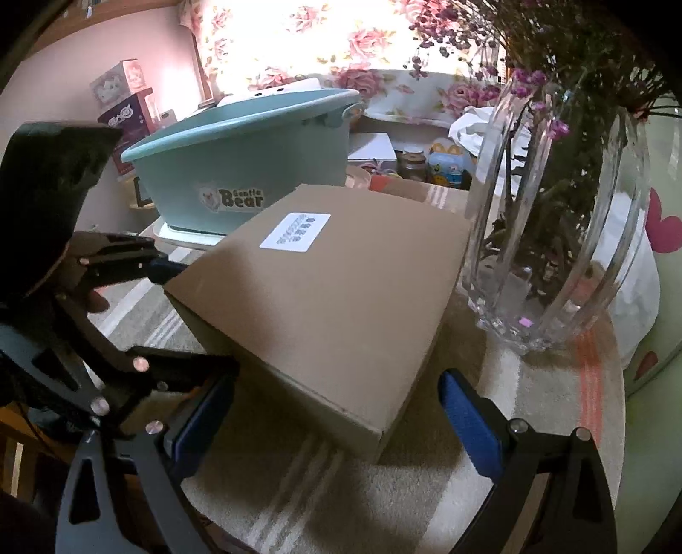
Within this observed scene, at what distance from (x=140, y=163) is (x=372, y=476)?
426 millimetres

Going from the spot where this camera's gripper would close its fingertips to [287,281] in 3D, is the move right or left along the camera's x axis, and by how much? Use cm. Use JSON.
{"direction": "left", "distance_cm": 2.4}

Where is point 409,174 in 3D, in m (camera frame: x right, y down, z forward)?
(0.251, -0.415, 0.810)

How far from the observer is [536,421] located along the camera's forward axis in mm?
132

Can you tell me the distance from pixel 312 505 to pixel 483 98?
109.5cm

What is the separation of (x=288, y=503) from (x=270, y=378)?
0.097 m

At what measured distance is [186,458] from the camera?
60 millimetres

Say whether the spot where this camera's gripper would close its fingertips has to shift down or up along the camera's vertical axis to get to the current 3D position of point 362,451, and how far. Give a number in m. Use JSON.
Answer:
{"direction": "down", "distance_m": 0.042}

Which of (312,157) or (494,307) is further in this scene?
(312,157)

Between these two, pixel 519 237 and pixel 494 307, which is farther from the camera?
pixel 494 307

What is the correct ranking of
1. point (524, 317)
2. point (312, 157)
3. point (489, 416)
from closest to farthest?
1. point (489, 416)
2. point (524, 317)
3. point (312, 157)

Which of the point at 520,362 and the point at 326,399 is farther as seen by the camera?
the point at 520,362

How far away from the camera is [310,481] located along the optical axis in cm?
13.3

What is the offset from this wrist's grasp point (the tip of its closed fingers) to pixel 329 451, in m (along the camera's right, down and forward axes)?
(-0.005, 0.063, 0.017)

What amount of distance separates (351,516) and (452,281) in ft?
0.481

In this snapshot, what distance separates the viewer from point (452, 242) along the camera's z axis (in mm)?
132

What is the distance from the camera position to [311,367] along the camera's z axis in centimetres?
9.1

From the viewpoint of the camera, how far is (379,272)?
121 mm

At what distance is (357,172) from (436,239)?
0.322m

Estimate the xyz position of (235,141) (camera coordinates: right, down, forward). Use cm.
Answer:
(-9.0, -13.8, 19.2)

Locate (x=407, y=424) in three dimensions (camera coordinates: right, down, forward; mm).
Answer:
(47, 85, 153)

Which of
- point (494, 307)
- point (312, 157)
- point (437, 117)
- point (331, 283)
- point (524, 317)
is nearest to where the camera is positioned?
point (331, 283)

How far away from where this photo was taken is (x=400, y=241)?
0.135m

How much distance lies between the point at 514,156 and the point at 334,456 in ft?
0.686

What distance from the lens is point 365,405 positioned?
0.264 ft

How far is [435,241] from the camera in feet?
0.437

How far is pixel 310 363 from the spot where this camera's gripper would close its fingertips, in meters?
0.040
